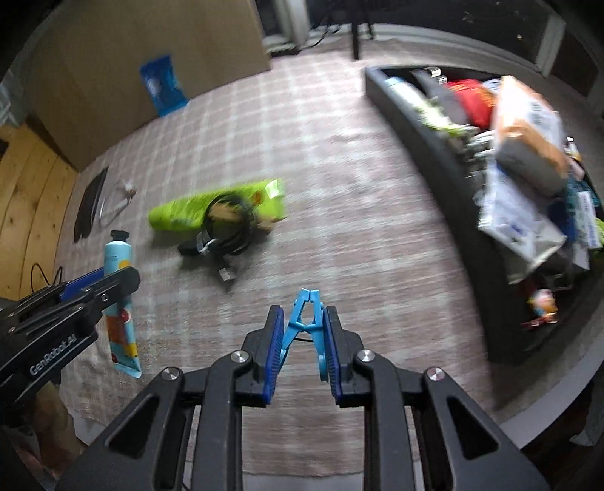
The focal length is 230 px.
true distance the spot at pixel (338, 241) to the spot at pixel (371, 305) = 6.9 cm
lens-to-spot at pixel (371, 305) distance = 20.2 cm
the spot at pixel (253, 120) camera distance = 30.2 cm
